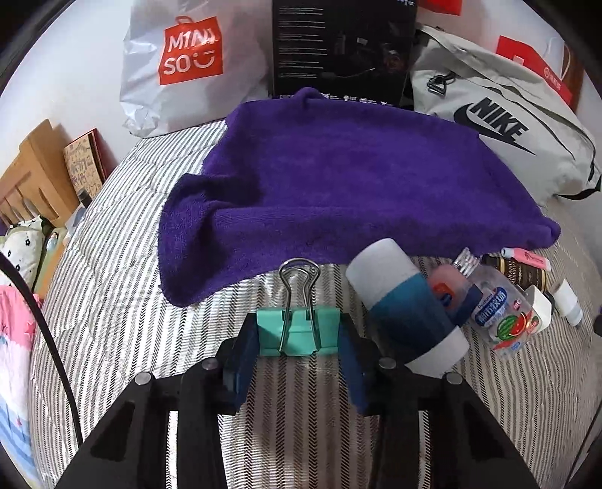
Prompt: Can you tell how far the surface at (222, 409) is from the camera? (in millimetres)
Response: Roughly 63 mm

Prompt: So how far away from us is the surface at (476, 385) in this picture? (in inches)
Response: Roughly 3.7 in

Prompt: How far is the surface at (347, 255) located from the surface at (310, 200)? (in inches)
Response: Roughly 2.2 in

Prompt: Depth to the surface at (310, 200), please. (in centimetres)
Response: Roughly 17.2 cm

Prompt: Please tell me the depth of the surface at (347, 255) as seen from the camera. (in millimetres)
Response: Roughly 141 mm

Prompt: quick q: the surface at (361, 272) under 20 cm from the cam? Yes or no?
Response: Yes

